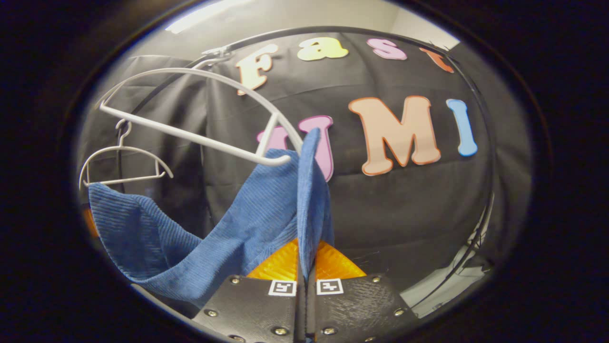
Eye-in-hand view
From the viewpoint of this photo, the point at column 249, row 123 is 60cm away.
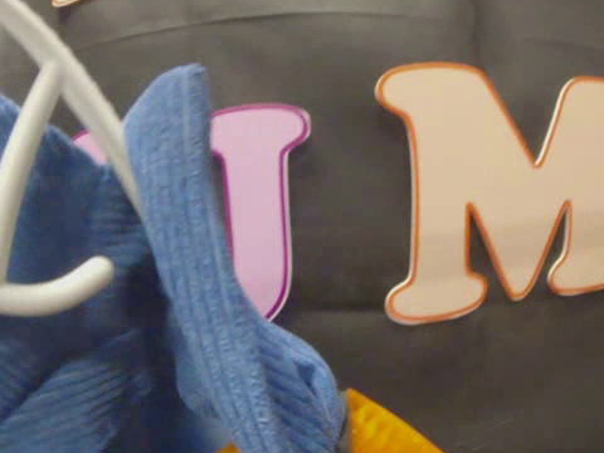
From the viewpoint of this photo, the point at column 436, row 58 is 40cm away.
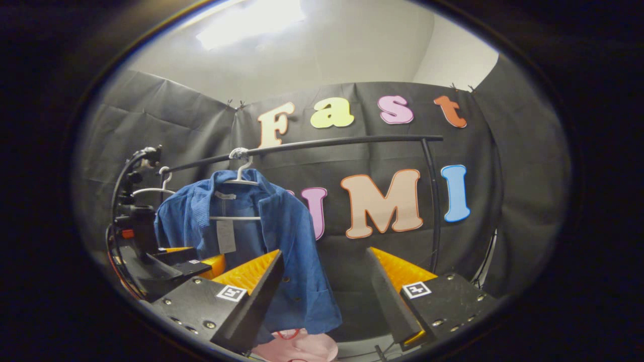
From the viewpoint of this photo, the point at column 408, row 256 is 58cm away.
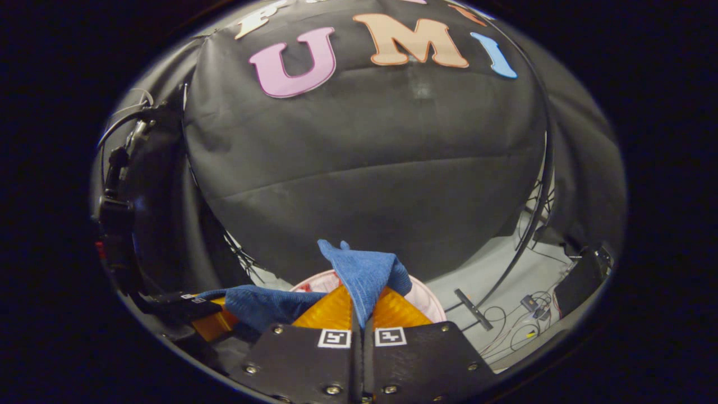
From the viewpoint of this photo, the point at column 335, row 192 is 54cm away.
